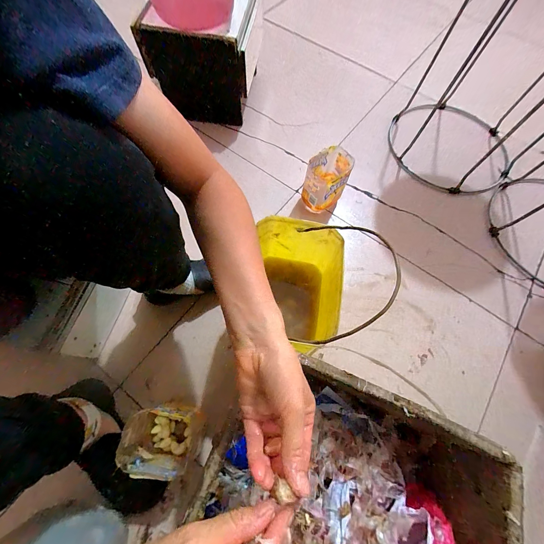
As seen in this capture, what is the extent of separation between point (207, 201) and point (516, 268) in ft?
2.543

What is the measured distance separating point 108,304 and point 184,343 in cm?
16.2

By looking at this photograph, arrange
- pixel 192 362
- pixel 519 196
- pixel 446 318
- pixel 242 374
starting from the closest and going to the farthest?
1. pixel 242 374
2. pixel 192 362
3. pixel 446 318
4. pixel 519 196

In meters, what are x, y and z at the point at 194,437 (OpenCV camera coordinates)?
(-0.138, 0.293, 0.456)

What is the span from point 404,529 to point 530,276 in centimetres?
63.9

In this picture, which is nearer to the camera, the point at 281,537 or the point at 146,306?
the point at 281,537

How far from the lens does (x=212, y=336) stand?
1.785ft

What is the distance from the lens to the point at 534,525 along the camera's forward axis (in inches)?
19.56

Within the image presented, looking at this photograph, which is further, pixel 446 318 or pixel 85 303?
pixel 446 318

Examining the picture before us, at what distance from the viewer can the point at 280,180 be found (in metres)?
0.717

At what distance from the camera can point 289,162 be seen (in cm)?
73.8

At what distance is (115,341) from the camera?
530mm

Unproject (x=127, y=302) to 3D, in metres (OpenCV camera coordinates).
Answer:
(-0.313, 0.066, 0.557)

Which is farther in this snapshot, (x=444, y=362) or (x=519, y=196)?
(x=519, y=196)

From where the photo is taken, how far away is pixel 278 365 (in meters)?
0.218

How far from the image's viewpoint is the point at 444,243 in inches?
26.08

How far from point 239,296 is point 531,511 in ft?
2.451

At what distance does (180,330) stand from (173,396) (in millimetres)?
126

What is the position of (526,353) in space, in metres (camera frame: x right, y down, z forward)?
(0.569, 0.183, 0.576)

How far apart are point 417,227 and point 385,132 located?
324 millimetres

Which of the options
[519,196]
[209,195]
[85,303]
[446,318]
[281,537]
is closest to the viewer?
[281,537]

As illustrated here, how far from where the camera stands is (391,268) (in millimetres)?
612

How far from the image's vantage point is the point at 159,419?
18.35 inches
